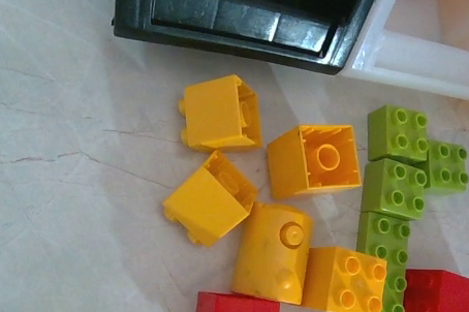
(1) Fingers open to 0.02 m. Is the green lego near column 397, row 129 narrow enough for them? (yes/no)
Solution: No.
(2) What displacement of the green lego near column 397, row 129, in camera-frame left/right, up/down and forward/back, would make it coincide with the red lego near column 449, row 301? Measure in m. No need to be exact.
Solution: Right by 0.02 m, down by 0.10 m, back by 0.02 m.
